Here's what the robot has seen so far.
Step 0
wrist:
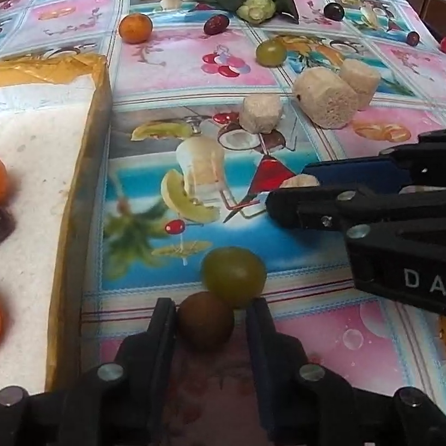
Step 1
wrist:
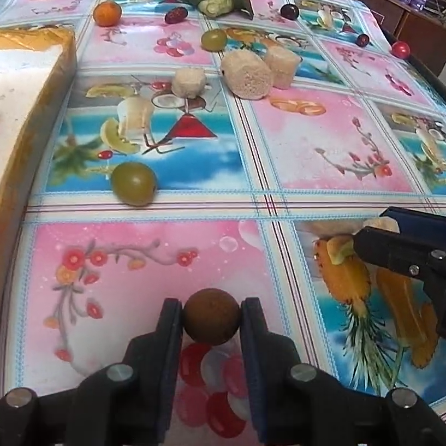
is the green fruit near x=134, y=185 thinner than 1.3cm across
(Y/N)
N
